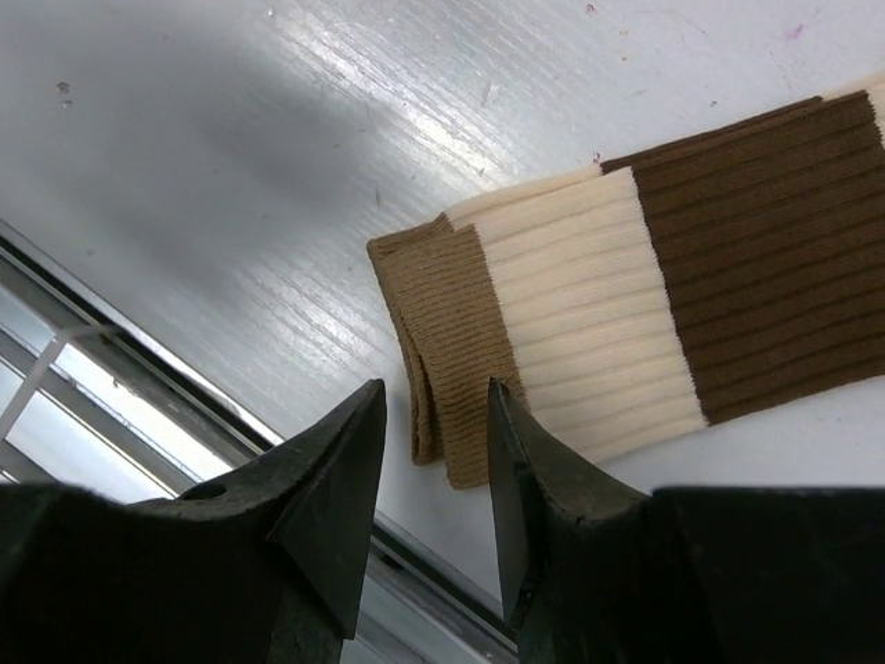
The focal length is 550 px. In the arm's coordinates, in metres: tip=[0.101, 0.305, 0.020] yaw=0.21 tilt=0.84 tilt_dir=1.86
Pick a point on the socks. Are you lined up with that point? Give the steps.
Socks: at (595, 320)
Where the gripper would land if lowered vertically: (438, 391)
Gap right in the image ≈ 0.044 m
Gap up in the image ≈ 0.020 m
Image right, in the arm's axes = (cos(yaw), sin(yaw)) = (cos(0.21), sin(0.21)) = (0.978, 0.208)
Image up, in the arm's axes = (-sin(yaw), cos(yaw)) = (-0.208, 0.978)
Move = gap right * image right + gap up * image up = 0.044 * (0.978, 0.208) + 0.020 * (-0.208, 0.978) = (0.039, 0.029) m
Target = tip + move = (0.101, 0.305) + (0.039, 0.029) = (0.140, 0.334) m
Distance to move = sqrt(0.039^2 + 0.029^2) = 0.049 m
Lined up (within 0.02 m)? 0.049 >= 0.02, so no
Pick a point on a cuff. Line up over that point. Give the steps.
Cuff: at (443, 311)
Where the gripper would land if lowered vertically: (438, 391)
Gap right in the image ≈ 0.001 m
Gap up in the image ≈ 0.023 m
Image right, in the arm's axes = (cos(yaw), sin(yaw)) = (cos(0.21), sin(0.21)) = (0.978, 0.208)
Image up, in the arm's axes = (-sin(yaw), cos(yaw)) = (-0.208, 0.978)
Move = gap right * image right + gap up * image up = 0.001 * (0.978, 0.208) + 0.023 * (-0.208, 0.978) = (-0.004, 0.023) m
Target = tip + move = (0.101, 0.305) + (-0.004, 0.023) = (0.097, 0.328) m
Distance to move = sqrt((-0.004)^2 + 0.023^2) = 0.023 m
Lined up before moving (within 0.02 m)? 0.023 >= 0.02, so no
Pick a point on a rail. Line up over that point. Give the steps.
Rail: at (96, 401)
Where the gripper would land if lowered vertically: (438, 391)
Gap right in the image ≈ -0.109 m
Gap up in the image ≈ -0.005 m
Image right, in the arm's axes = (cos(yaw), sin(yaw)) = (cos(0.21), sin(0.21)) = (0.978, 0.208)
Image up, in the arm's axes = (-sin(yaw), cos(yaw)) = (-0.208, 0.978)
Move = gap right * image right + gap up * image up = -0.109 * (0.978, 0.208) + (-0.005) * (-0.208, 0.978) = (-0.106, -0.028) m
Target = tip + move = (0.101, 0.305) + (-0.106, -0.028) = (-0.005, 0.277) m
Distance to move = sqrt((-0.106)^2 + (-0.028)^2) = 0.110 m
Lined up before moving (within 0.02 m)? 0.110 >= 0.02, so no
